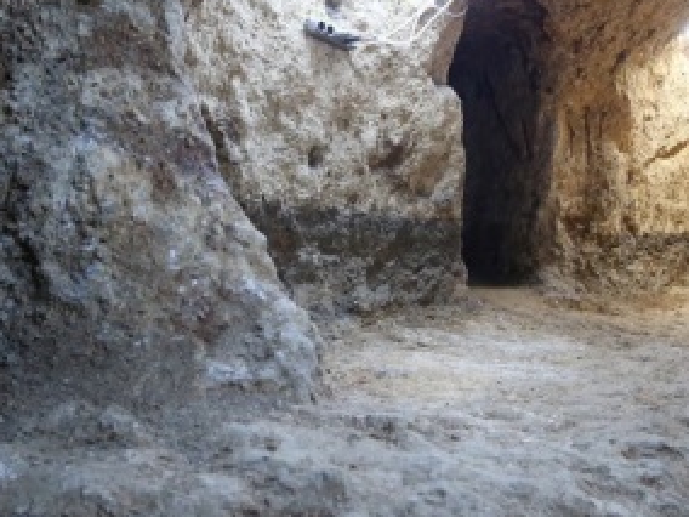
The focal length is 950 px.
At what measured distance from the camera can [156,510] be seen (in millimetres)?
2117

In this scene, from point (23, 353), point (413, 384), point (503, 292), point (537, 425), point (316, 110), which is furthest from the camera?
point (503, 292)

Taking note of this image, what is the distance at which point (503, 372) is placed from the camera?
4435 mm

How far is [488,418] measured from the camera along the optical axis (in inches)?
131

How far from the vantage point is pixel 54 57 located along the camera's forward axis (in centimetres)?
289

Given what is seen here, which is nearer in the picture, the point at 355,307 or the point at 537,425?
the point at 537,425

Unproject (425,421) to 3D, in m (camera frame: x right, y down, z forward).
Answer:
(0.26, 0.52, 3.07)

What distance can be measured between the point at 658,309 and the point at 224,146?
3922 millimetres

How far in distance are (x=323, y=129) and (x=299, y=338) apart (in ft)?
8.21

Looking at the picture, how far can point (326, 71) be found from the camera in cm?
546

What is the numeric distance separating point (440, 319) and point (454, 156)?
106 centimetres

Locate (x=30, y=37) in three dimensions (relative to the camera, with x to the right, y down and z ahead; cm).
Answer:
(-96, -67, 288)

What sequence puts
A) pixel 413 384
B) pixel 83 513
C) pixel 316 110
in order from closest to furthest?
1. pixel 83 513
2. pixel 413 384
3. pixel 316 110

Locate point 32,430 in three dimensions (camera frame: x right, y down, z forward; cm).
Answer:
(-81, 44, 250)

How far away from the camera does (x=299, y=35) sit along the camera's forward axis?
5.33 meters

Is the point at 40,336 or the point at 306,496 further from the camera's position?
the point at 40,336

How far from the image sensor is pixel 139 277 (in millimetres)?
2895

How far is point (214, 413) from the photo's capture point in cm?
278

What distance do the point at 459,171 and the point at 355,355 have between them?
1974 millimetres

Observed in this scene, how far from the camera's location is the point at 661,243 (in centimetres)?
821

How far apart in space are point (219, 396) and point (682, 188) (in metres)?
6.50

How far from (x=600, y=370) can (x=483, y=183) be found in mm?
3782

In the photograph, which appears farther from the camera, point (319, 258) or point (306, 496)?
point (319, 258)
